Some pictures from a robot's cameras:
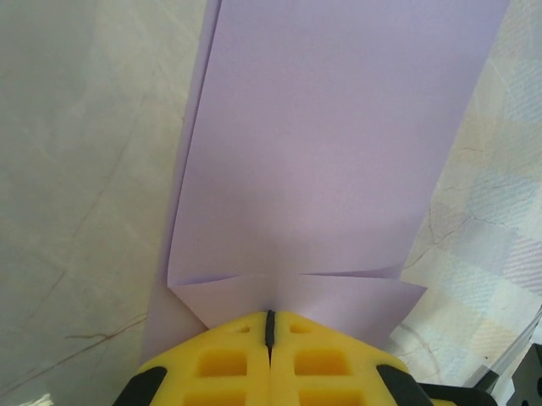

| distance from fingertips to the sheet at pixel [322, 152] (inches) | 2 |
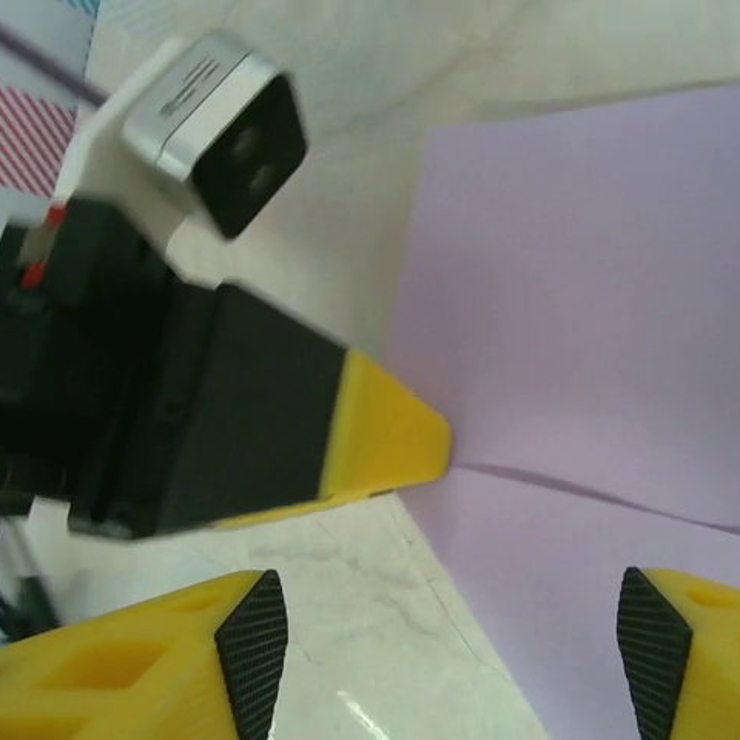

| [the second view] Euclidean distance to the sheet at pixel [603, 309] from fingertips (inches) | 4 |
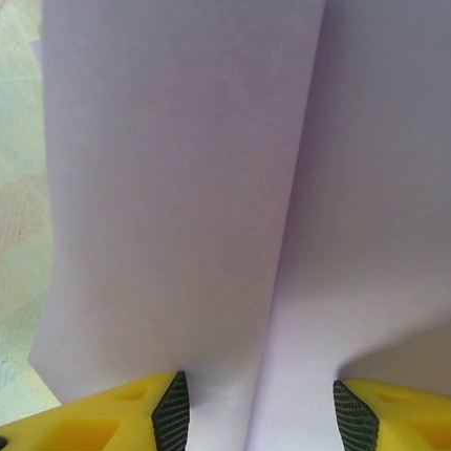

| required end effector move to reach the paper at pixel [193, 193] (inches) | 1 to the left, 2 up, 0 forward |
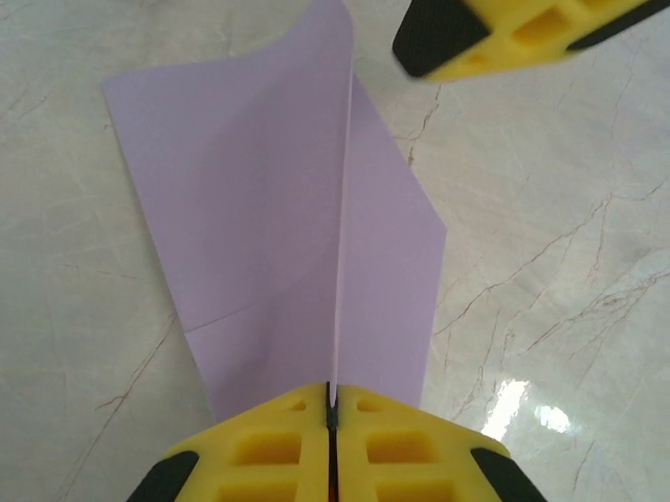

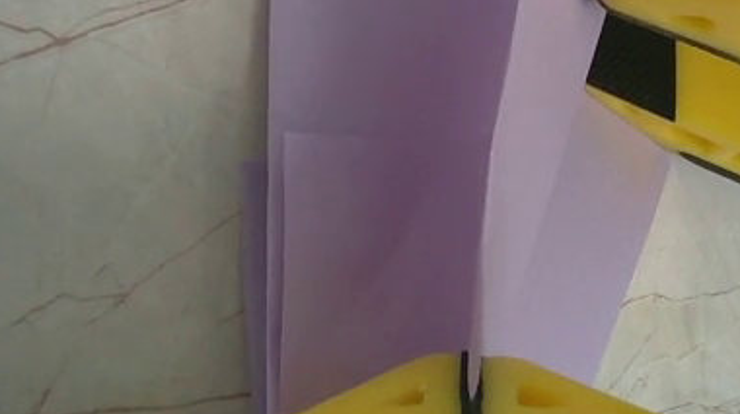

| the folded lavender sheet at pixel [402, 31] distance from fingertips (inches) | 2 |
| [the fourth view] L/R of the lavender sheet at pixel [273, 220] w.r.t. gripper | left |
